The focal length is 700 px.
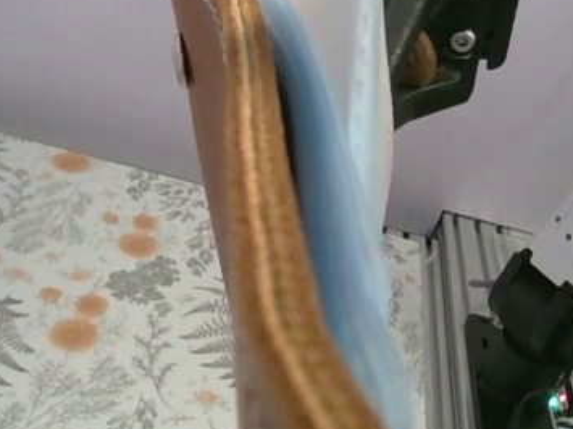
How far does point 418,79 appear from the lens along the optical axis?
19.8 cm

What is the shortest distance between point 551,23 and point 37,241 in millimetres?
605

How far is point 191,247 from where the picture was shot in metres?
0.75

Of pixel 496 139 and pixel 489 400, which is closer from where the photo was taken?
pixel 489 400

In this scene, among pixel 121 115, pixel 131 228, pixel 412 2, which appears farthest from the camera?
pixel 121 115

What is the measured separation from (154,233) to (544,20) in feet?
1.62

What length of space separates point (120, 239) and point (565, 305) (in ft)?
1.43

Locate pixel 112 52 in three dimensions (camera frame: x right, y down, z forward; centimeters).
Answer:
(-21.6, -20.0, 86.6)

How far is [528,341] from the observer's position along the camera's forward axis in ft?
1.90

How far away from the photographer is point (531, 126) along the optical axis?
0.85m

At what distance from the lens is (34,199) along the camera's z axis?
75.9 cm

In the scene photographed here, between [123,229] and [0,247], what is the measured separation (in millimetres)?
125

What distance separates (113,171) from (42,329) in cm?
27.9

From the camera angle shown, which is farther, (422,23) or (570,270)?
(570,270)

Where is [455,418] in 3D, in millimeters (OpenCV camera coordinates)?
(151, 182, 622)

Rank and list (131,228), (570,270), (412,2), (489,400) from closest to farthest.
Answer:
(412,2), (570,270), (489,400), (131,228)

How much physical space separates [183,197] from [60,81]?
23.6 centimetres

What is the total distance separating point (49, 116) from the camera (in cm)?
91.9

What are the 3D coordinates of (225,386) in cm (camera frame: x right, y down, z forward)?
(-5.2, 14.6, 59.5)

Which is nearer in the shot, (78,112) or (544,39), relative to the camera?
(544,39)

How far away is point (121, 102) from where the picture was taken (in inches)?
35.32

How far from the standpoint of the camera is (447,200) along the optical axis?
916 mm

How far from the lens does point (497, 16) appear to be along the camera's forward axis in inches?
8.83
